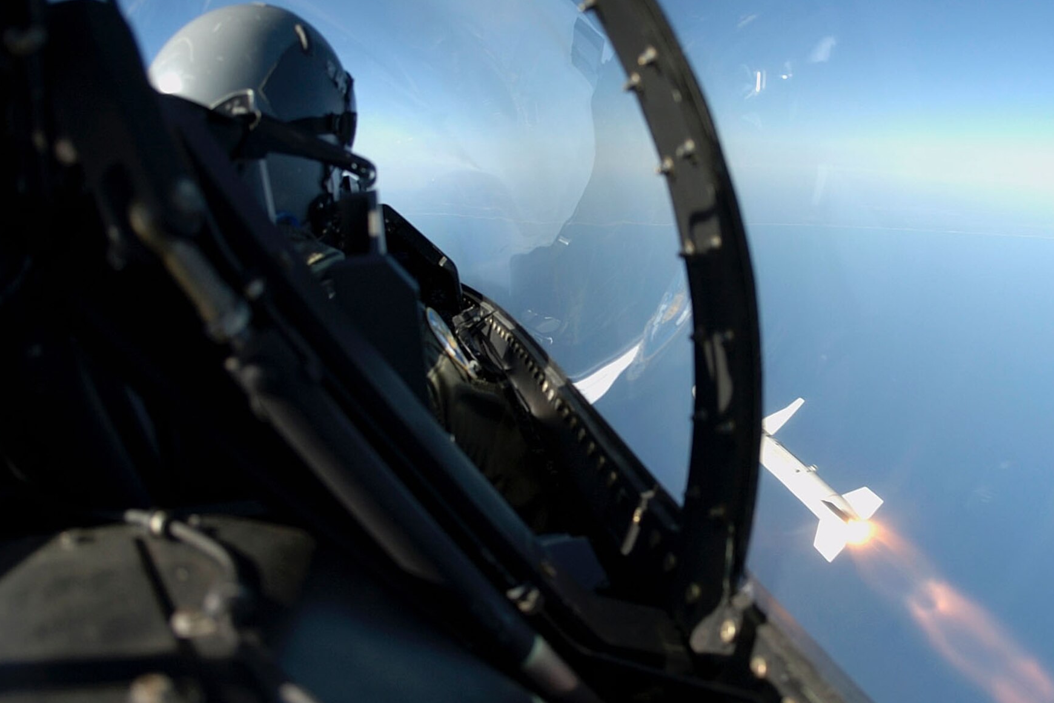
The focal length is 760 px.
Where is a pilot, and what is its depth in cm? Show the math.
Pixel: (308, 195)
Edges: (210, 13), (548, 526)
Size in pixels = √((548 − 210)² + (526 − 13)²) = 614 px
Physical size ≈ 85.5 cm
Depth = focal length × physical size ÷ size in pixels = 760 × 85.5 ÷ 614 = 105.8 cm
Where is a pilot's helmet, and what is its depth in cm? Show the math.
Pixel: (267, 87)
Edges: (204, 14), (340, 184)
Size in pixels = √((340 − 204)² + (184 − 14)²) = 218 px
Physical size ≈ 30.9 cm
Depth = focal length × physical size ÷ size in pixels = 760 × 30.9 ÷ 218 = 107.7 cm
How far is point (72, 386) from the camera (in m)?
0.49
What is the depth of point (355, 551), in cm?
53.2
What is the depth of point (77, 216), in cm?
48.1
